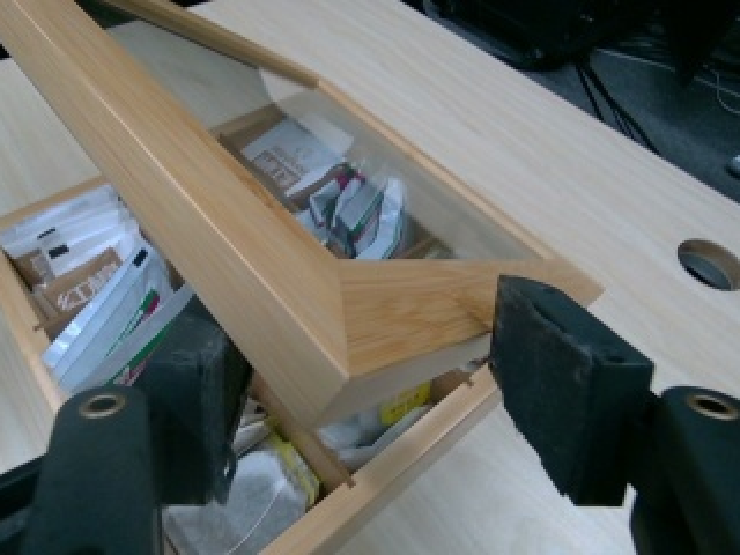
[request] Give me the depth of point (x=701, y=493). No need to be exact.
[reply] About 6 cm.
[request] camera-to-point (x=526, y=58) minus camera-to-point (x=440, y=493)? No need to be exact.
[reply] I'd say 147 cm.
[request] How far is point (x=68, y=223) from me, looking through this camera? No need to be exact.
[reply] Maybe 26 cm.
[request] I need the actual distance from point (x=526, y=58) to point (x=68, y=223), not the on-screen one. No need to be exact.
[reply] Around 178 cm, point to point.
[request] What is the depth value of point (x=477, y=378)? No need to be exact.
[reply] 23 cm.
[request] Which is the more faraway one, point (x=398, y=200) or point (x=61, y=132)?
[reply] Point (x=61, y=132), I'd say.
